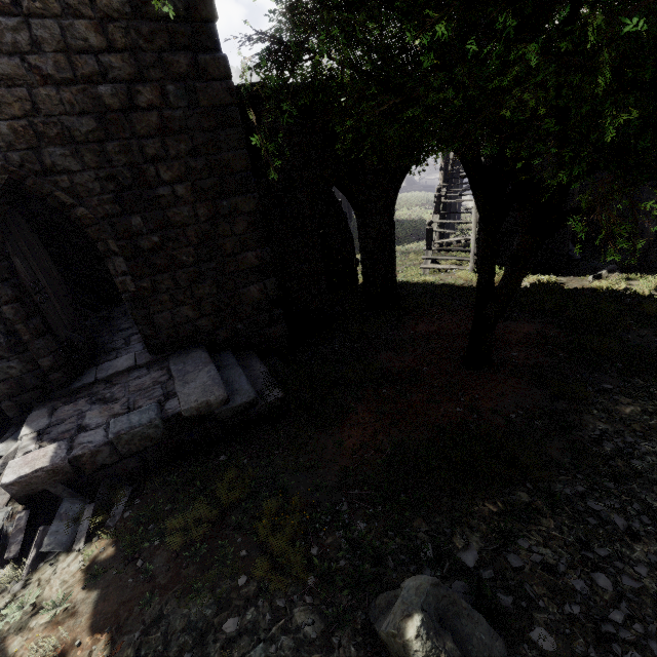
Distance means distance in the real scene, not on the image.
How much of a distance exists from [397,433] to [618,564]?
10.2 ft

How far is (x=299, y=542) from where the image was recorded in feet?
14.0

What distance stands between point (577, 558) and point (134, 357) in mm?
8550

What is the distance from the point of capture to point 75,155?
5.73 metres

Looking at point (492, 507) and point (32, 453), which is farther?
point (32, 453)

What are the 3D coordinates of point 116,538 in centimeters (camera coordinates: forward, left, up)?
(484, 312, -309)

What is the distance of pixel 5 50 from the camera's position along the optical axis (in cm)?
494

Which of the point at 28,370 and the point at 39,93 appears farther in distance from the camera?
the point at 28,370

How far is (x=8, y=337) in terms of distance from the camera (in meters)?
6.06

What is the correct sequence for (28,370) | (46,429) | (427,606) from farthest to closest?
(28,370) > (46,429) > (427,606)

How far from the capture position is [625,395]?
6039 mm

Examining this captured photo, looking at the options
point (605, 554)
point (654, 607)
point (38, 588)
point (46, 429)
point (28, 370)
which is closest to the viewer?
point (654, 607)

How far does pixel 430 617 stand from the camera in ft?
9.12

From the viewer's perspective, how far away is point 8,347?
6.22 m

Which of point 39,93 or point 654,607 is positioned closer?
point 654,607

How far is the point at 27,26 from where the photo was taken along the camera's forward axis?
4.95m

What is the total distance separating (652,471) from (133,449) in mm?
7959

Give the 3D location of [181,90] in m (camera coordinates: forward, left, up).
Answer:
(6.12, 2.75, 4.43)

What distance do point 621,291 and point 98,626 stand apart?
14.2m

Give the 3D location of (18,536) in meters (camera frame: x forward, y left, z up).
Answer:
(4.78, 4.50, -3.02)

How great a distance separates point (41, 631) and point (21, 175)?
21.5 feet

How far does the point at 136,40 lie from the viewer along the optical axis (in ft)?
18.3

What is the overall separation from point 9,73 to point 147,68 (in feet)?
6.47
